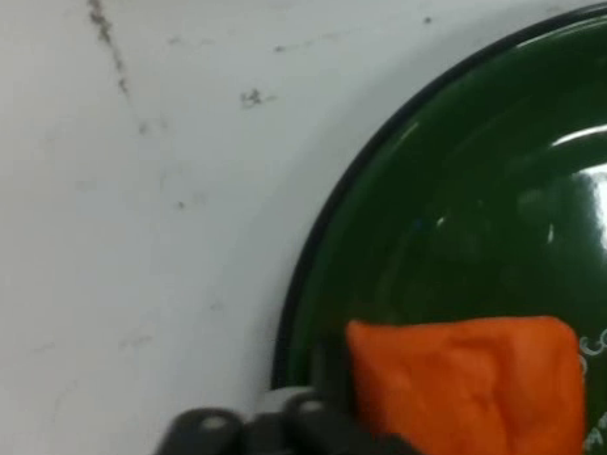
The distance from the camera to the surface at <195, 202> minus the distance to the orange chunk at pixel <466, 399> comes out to 87 millimetres.
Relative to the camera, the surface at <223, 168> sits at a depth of 254 millimetres.
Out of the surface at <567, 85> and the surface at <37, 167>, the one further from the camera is the surface at <37, 167>.
